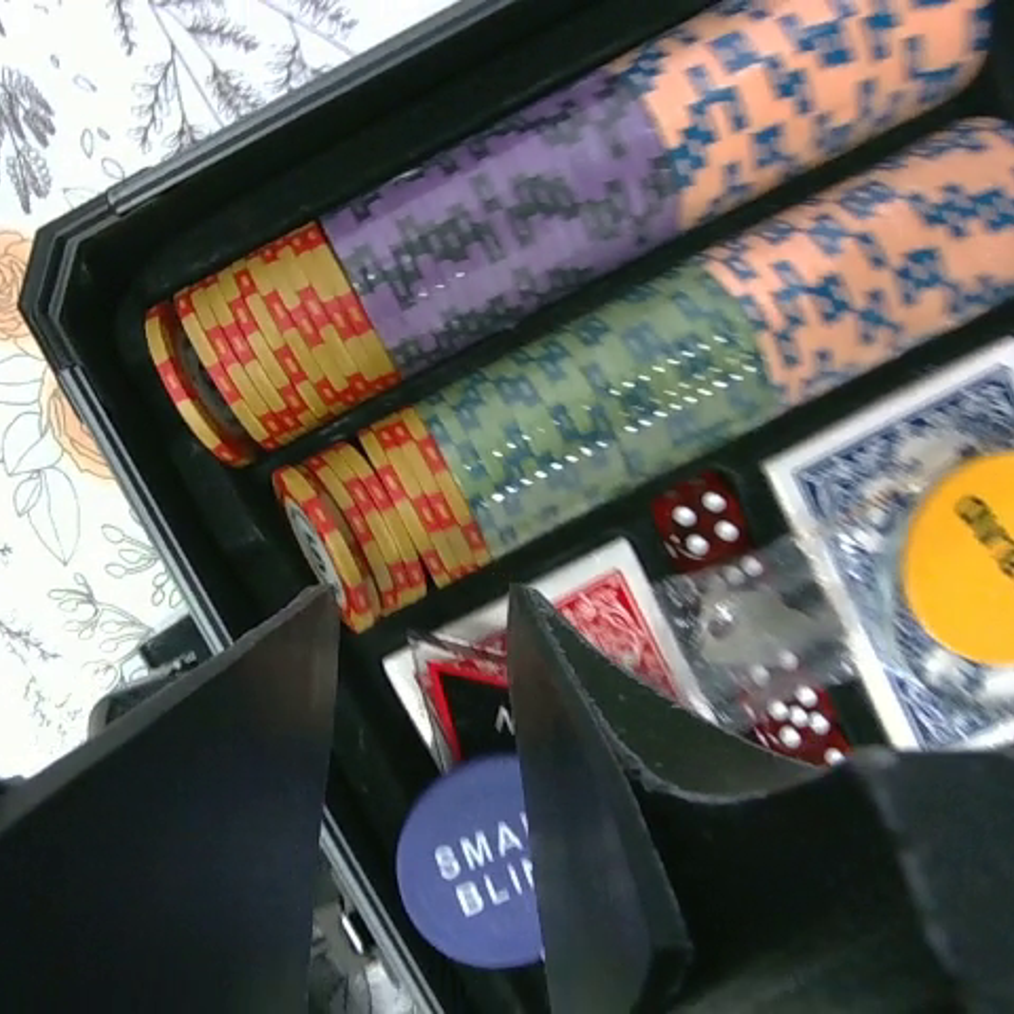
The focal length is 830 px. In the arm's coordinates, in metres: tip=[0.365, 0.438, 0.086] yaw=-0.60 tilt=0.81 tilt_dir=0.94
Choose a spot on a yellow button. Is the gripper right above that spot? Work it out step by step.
Yellow button: pixel (1006, 571)
Spot straight below the gripper: (417, 582)
Gap right in the picture: about 0.130 m
Gap up in the picture: about -0.001 m
Picture right, in the arm's axes = (cos(yaw), sin(yaw)) = (cos(-0.60), sin(-0.60)) = (0.825, -0.565)
Picture up, in the arm's axes = (-sin(yaw), cos(yaw)) = (0.565, 0.825)
Move = gap right * picture right + gap up * picture up = 0.130 * (0.825, -0.565) + (-0.001) * (0.565, 0.825) = (0.107, -0.074) m
Goal = tip + move = (0.365, 0.438) + (0.107, -0.074) = (0.472, 0.364) m
Length of the move = sqrt(0.107^2 + (-0.074)^2) = 0.130 m
Lined up (within 0.02 m)? 0.130 >= 0.02, so no
